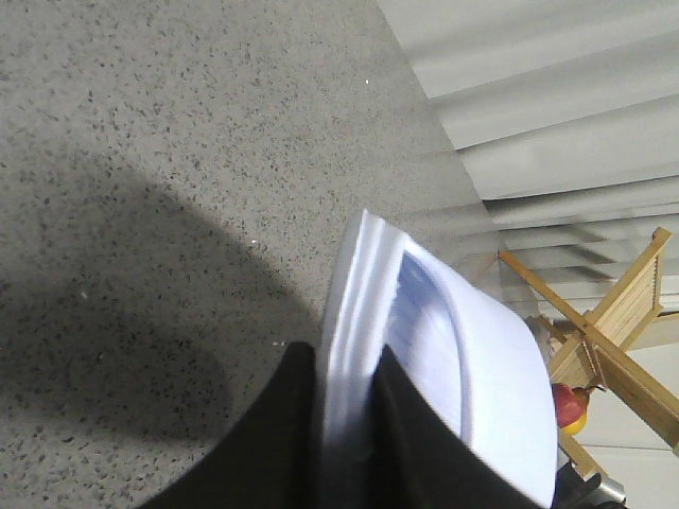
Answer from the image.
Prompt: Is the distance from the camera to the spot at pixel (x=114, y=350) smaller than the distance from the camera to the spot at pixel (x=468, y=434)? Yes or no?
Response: No.

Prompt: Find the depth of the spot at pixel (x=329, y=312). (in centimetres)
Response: About 10.2 centimeters.

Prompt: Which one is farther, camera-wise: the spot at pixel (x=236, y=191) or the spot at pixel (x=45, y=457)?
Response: The spot at pixel (x=236, y=191).

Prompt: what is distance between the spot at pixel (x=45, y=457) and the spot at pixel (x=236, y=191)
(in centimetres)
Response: About 15.3 centimeters.

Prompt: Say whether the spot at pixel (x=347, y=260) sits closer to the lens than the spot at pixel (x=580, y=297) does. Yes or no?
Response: Yes.

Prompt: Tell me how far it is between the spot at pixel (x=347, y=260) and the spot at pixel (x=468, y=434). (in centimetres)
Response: About 4.9 centimeters.

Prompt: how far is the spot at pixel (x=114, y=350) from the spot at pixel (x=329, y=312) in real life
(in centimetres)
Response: About 14.1 centimeters.

